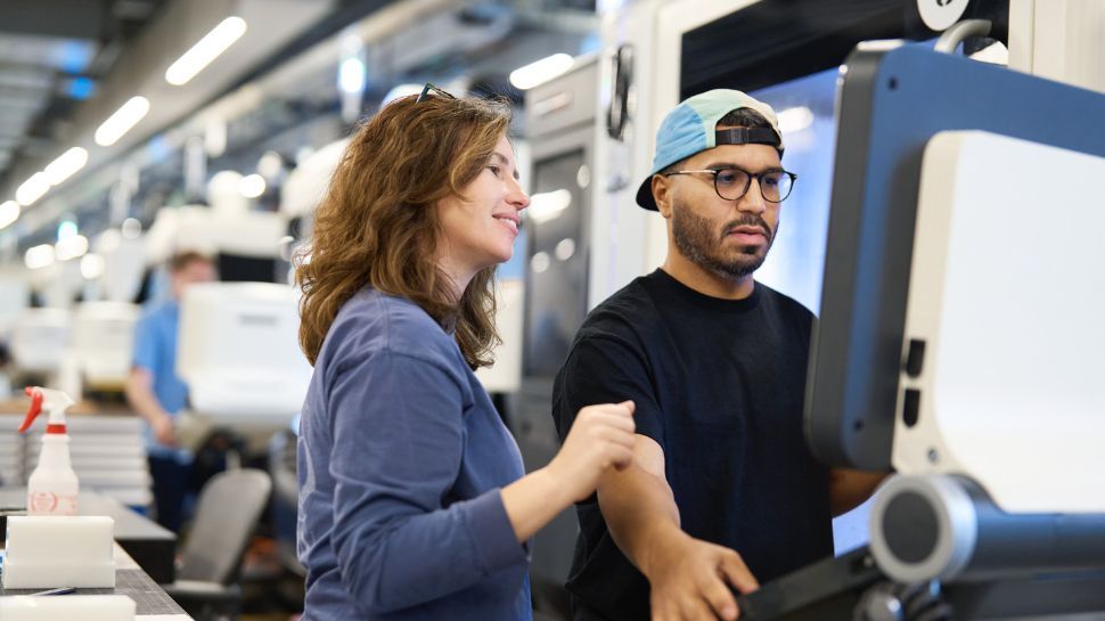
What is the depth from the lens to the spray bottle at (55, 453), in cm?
201.4
